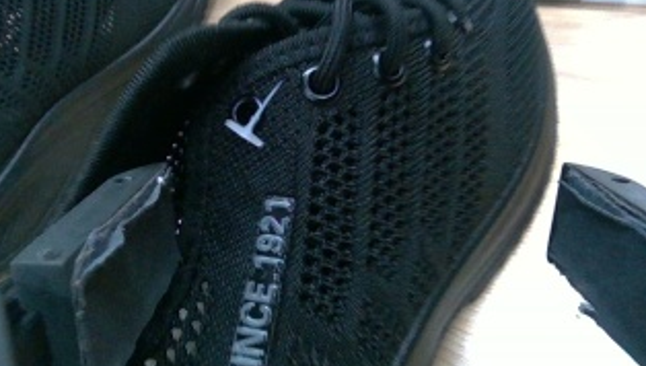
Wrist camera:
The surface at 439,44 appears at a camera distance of 0.121 m.
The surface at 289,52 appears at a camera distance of 0.119 m.
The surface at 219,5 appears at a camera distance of 0.328 m.
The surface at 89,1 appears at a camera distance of 0.256 m.
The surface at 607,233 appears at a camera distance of 0.076 m.
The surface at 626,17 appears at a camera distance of 0.196 m.
